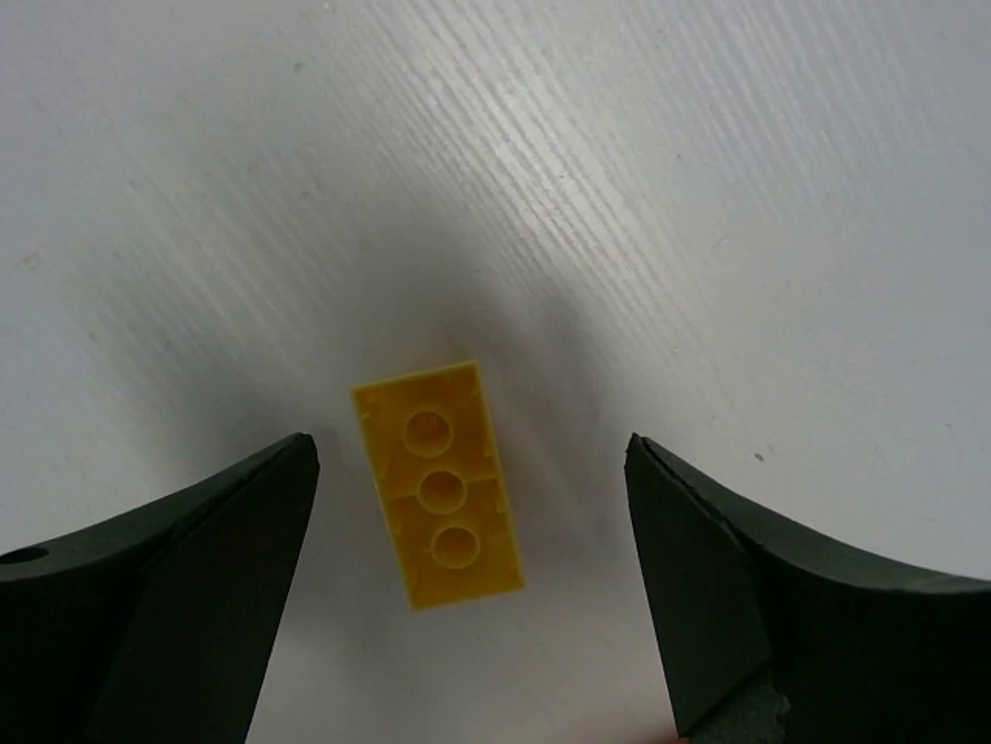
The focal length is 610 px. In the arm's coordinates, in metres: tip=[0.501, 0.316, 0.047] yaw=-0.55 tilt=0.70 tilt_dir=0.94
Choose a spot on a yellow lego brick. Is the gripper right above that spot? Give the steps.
Yellow lego brick: at (425, 422)
Where the gripper would land: (470, 447)
Offset right in the image ≈ -0.011 m
Offset up in the image ≈ 0.006 m
Image right, in the arm's axes = (cos(yaw), sin(yaw)) = (cos(-0.55), sin(-0.55)) = (0.853, -0.523)
Image up, in the arm's axes = (-sin(yaw), cos(yaw)) = (0.523, 0.853)
Move = offset right * image right + offset up * image up = -0.011 * (0.853, -0.523) + 0.006 * (0.523, 0.853) = (-0.006, 0.011) m
New position = tip + move = (0.501, 0.316) + (-0.006, 0.011) = (0.495, 0.327) m
Length of the move = sqrt((-0.006)^2 + 0.011^2) = 0.013 m
Lined up (within 0.02 m)? 0.013 < 0.02, so yes
